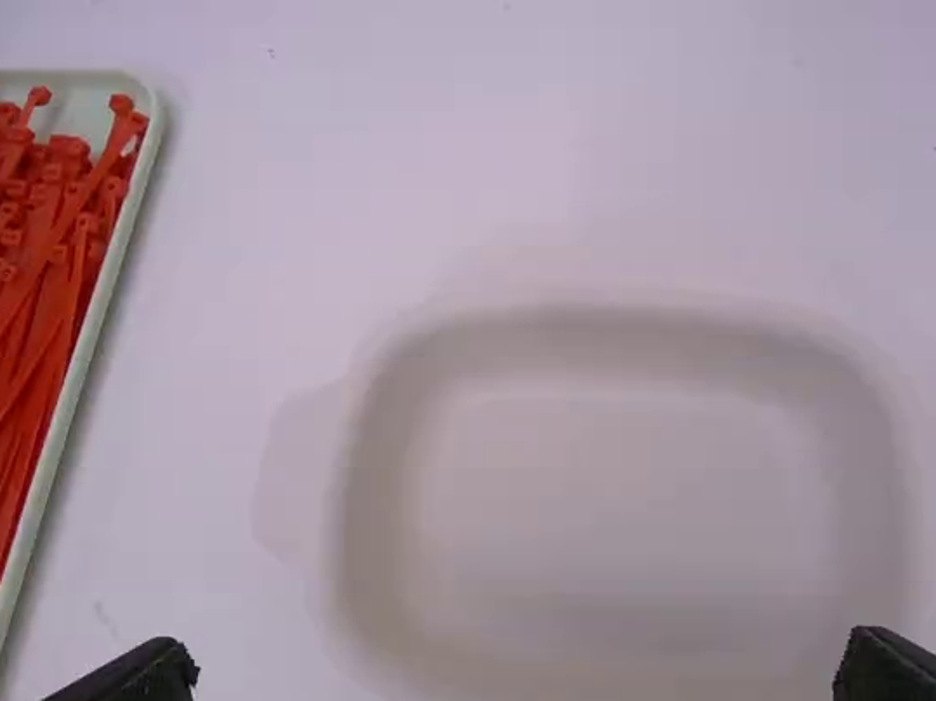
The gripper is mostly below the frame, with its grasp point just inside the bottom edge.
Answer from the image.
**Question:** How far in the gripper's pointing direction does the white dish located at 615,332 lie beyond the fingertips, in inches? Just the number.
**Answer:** 7

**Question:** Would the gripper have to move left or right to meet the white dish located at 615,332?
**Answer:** right

